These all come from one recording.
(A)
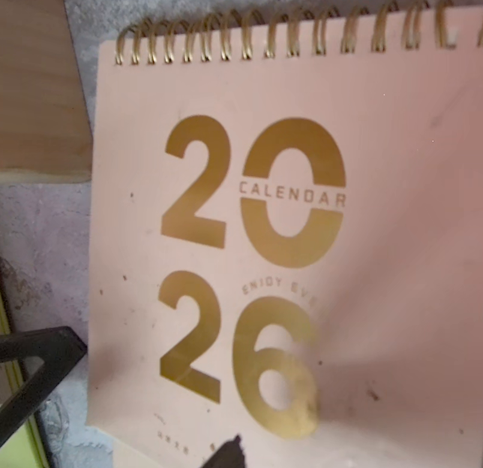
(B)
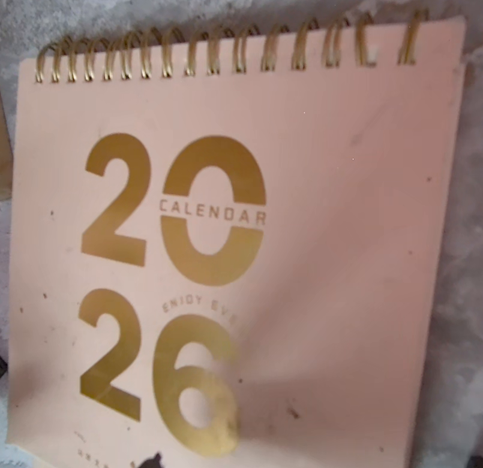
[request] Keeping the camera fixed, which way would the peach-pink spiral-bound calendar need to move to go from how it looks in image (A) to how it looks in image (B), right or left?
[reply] left
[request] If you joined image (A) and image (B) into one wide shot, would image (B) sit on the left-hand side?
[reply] no
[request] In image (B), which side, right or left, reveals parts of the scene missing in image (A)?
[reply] right
